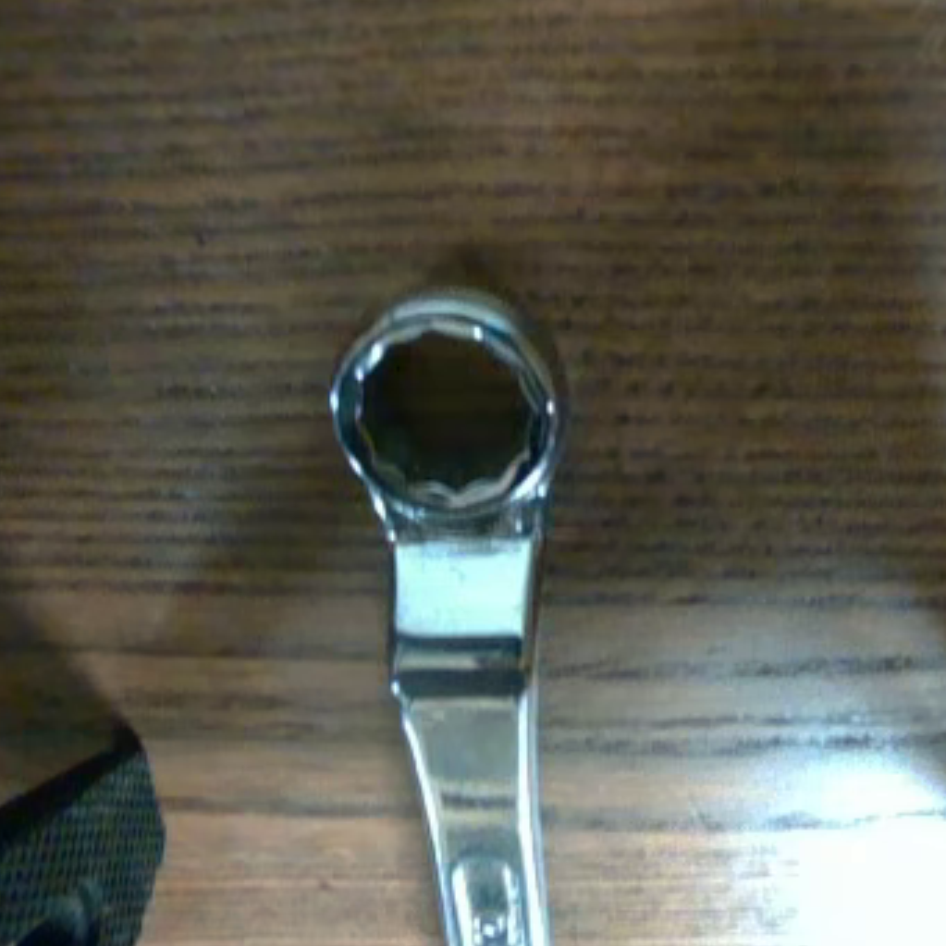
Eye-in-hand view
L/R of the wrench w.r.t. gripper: left
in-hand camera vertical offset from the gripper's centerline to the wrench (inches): up 1.5
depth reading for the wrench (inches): 3.0
